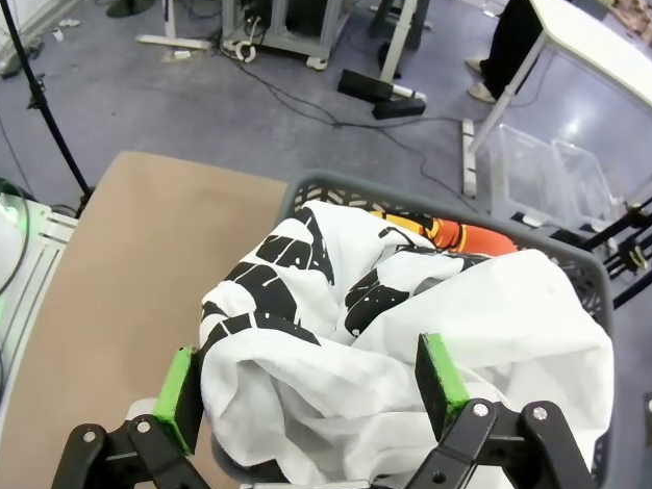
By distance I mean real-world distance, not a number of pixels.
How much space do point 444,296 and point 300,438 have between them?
85mm

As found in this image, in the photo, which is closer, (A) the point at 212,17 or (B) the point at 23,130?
(B) the point at 23,130

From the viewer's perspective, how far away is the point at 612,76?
0.876m

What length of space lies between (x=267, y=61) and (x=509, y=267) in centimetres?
201.5

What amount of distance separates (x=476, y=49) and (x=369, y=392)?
291.4cm

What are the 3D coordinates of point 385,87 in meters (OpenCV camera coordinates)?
(0.303, -0.798, 1.800)

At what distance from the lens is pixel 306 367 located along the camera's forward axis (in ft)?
0.379

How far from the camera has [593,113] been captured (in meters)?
2.336

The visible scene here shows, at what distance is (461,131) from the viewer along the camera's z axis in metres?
1.849

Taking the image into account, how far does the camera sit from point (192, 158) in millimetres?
1488

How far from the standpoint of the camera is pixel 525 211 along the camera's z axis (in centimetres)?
147.9

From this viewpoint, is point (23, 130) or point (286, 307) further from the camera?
point (23, 130)

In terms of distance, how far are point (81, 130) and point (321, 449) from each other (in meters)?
1.880

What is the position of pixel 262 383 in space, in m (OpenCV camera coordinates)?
(-0.022, 0.048, 0.123)

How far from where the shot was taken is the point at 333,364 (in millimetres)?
122

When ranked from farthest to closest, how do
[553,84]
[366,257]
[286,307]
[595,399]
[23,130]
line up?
[553,84], [23,130], [366,257], [286,307], [595,399]

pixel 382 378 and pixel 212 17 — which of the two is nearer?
pixel 382 378

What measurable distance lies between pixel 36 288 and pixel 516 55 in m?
2.192

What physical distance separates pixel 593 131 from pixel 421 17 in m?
1.517

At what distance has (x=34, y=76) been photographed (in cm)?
58.0

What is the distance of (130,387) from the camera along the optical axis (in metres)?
0.301

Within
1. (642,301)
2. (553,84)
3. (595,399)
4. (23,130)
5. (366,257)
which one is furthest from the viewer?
(553,84)

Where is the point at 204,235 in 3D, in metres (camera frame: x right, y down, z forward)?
(-0.129, -0.010, 0.389)
